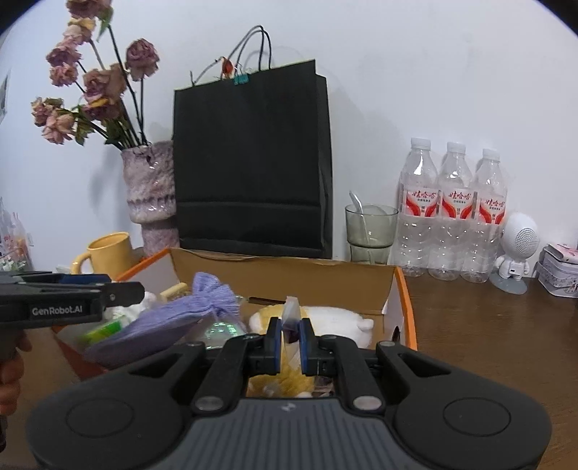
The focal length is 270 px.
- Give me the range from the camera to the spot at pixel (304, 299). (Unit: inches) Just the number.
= 13.7
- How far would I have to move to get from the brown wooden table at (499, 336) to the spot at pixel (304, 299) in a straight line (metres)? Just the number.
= 0.271
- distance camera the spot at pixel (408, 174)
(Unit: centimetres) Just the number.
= 36.7
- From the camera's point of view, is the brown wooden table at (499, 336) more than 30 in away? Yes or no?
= No
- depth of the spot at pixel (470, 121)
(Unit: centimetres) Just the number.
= 33.0
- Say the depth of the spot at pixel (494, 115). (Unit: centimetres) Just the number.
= 30.8
